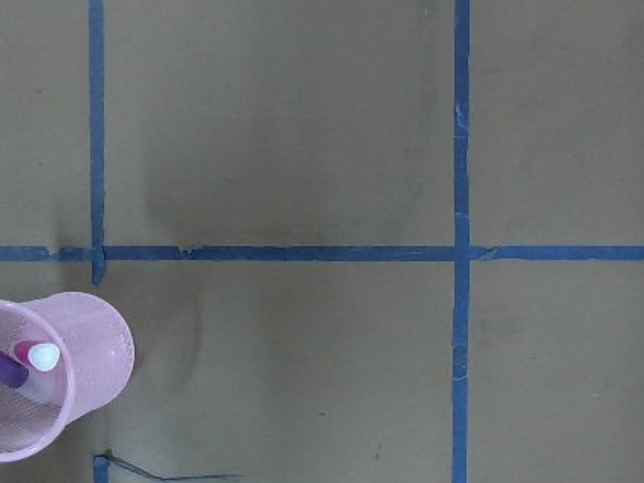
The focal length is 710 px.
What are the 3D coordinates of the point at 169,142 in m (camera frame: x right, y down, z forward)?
(-0.102, -0.066, 0.492)

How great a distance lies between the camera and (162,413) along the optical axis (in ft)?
1.62

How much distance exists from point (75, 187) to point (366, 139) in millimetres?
199

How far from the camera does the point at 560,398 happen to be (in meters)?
0.46

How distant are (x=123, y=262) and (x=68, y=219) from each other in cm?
4.7

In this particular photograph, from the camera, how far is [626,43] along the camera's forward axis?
0.46m

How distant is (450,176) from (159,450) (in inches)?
10.75

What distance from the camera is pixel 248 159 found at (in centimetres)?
48.6

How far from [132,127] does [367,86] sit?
0.16m

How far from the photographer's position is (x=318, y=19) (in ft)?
1.57

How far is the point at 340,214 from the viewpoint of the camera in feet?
1.57

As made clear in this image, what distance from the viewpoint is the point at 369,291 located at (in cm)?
47.8

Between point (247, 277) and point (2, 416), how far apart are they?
0.561ft

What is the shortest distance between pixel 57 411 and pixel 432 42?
1.141 ft

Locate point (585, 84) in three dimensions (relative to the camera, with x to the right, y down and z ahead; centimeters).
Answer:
(17.2, -10.3, 45.9)

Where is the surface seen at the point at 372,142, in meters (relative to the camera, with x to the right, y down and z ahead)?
(0.034, -0.066, 0.476)

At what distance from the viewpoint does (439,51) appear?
0.47m

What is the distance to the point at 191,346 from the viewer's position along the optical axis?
1.615ft

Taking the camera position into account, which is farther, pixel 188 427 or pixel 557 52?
pixel 188 427
